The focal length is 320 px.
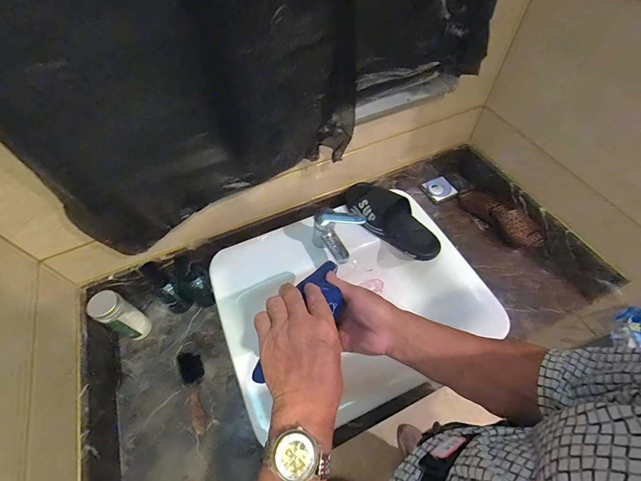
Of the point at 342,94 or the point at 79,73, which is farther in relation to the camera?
the point at 342,94

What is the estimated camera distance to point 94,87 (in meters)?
0.432

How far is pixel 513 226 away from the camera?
0.826 m

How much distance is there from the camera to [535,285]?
804mm

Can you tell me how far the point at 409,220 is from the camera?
2.520ft

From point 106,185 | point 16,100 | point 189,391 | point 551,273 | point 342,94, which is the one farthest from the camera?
point 551,273

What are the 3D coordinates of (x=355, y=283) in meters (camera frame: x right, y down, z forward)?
(0.094, 0.114, 0.851)

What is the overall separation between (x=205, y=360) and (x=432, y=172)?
2.711 ft

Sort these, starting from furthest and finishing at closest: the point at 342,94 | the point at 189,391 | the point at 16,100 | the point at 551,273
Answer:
the point at 551,273, the point at 189,391, the point at 342,94, the point at 16,100

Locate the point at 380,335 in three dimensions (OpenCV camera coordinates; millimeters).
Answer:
(82, 130, 436)

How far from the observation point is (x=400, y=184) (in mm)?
961

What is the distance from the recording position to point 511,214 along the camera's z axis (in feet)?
2.706

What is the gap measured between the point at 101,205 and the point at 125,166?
0.262 feet

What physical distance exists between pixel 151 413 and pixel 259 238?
1.422 ft

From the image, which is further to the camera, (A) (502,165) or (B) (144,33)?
(A) (502,165)

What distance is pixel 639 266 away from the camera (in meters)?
0.686

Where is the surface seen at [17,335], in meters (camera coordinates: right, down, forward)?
(-0.489, 0.154, 0.513)

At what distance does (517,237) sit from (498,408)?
57.2cm

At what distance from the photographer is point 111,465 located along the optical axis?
0.572 m

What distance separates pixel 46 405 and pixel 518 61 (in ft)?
3.794

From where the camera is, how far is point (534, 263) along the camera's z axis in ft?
2.713

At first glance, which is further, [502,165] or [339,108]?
[502,165]

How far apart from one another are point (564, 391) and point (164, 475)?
67.5 cm
